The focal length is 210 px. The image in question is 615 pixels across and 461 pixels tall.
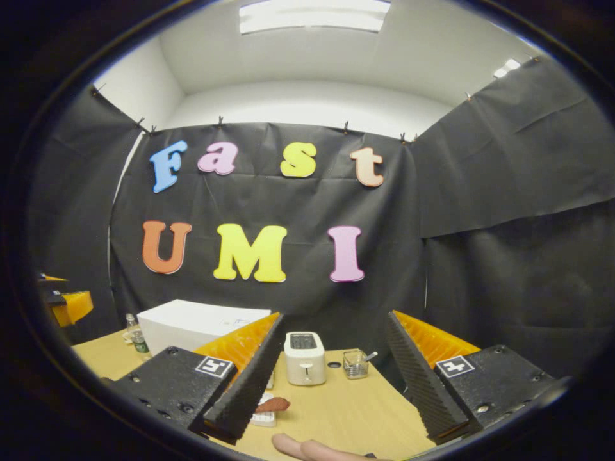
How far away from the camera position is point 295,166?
3.670 ft

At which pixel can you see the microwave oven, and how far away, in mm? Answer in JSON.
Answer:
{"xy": [192, 323], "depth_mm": 515}

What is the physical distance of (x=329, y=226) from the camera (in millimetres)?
1051

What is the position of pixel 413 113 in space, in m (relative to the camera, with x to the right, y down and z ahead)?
(0.989, -1.313, 1.503)

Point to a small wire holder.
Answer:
(356, 363)

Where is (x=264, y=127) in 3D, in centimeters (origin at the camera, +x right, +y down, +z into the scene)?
(-29.1, -74.8, 115.8)

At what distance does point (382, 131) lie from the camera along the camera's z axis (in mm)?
1245

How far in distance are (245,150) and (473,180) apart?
1222mm

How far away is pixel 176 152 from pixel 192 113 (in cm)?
51.9

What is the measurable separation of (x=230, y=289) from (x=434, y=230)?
1087 millimetres

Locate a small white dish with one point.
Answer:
(265, 417)

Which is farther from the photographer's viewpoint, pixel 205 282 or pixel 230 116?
pixel 230 116

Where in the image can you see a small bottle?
[138, 339]

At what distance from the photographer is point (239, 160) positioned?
1094 mm

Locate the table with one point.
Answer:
(352, 410)

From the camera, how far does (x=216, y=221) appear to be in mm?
1005

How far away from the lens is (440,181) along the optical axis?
34.84 inches

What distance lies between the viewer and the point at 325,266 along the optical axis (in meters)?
0.99

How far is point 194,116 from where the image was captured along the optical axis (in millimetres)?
1172

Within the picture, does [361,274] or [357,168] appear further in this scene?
[357,168]

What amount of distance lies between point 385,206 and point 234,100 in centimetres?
149.0

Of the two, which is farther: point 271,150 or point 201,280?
point 271,150

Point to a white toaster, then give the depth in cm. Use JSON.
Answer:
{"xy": [303, 359], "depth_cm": 51.5}
